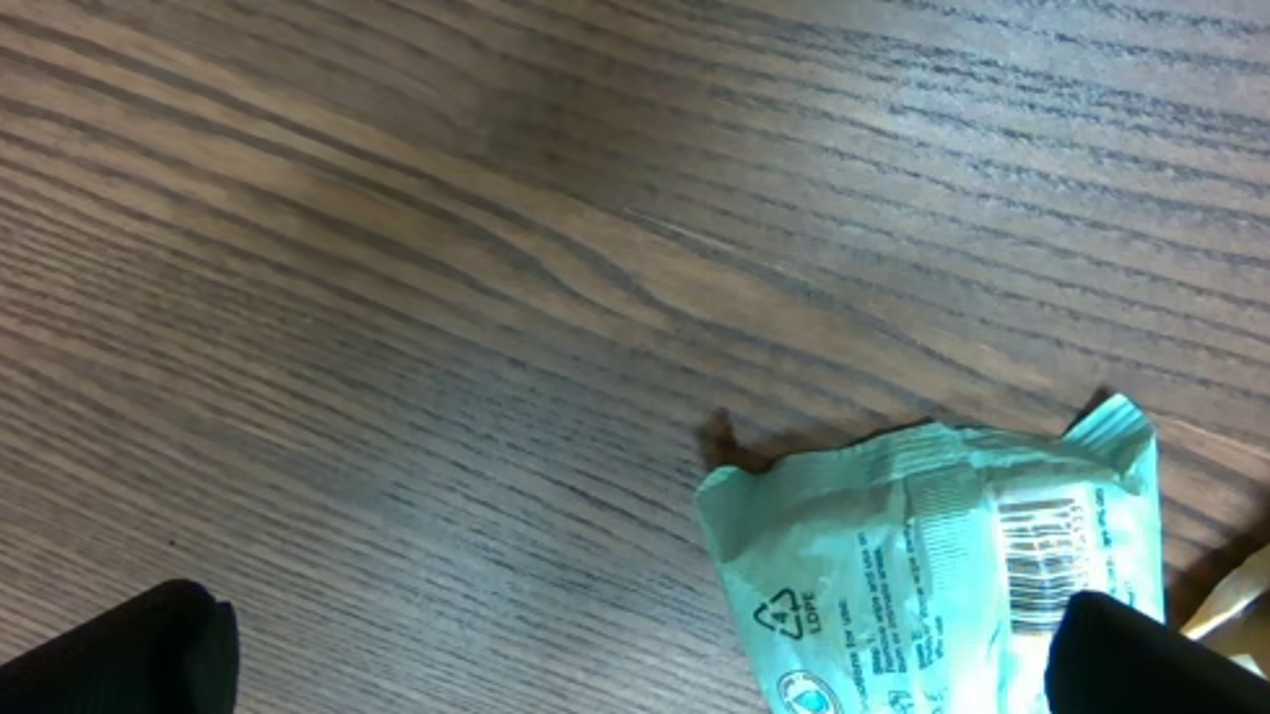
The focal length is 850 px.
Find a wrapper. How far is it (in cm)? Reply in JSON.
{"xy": [936, 619], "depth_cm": 14.5}
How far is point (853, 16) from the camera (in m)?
0.142
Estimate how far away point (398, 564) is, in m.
0.184
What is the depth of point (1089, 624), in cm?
8.8
